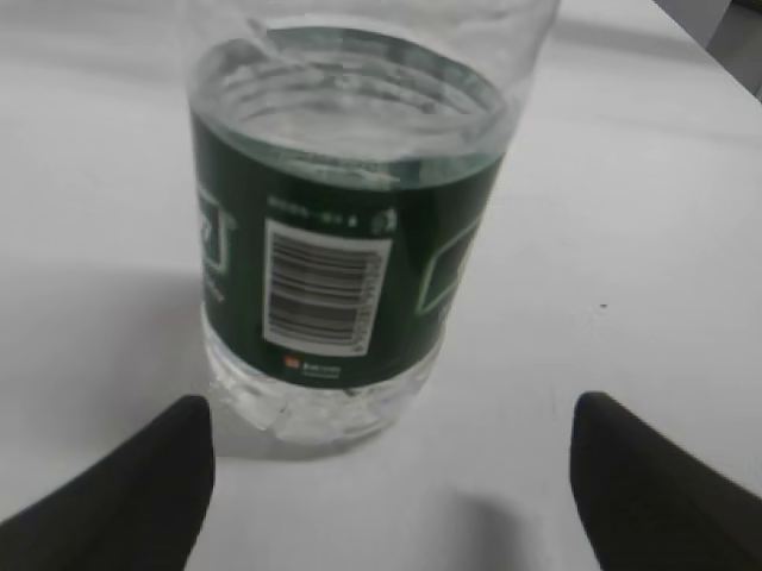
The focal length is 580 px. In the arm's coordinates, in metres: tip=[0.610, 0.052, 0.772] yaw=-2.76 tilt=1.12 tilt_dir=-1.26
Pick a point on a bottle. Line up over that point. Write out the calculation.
Bottle: pixel (355, 225)
Spot straight below the gripper: (383, 468)
Offset right in the image ≈ -0.014 m
Offset up in the image ≈ 0.014 m
Image right, in the arm's axes = (cos(yaw), sin(yaw)) = (cos(-2.76), sin(-2.76)) = (-0.928, -0.372)
Image up, in the arm's axes = (-sin(yaw), cos(yaw)) = (0.372, -0.928)
Move = offset right * image right + offset up * image up = -0.014 * (-0.928, -0.372) + 0.014 * (0.372, -0.928) = (0.018, -0.008) m
New position = tip + move = (0.610, 0.052) + (0.018, -0.008) = (0.628, 0.044) m
Length of the move = sqrt(0.018^2 + (-0.008)^2) = 0.01970 m
Lined up before the move (within 0.02 m)? 0.01970 < 0.02, so yes
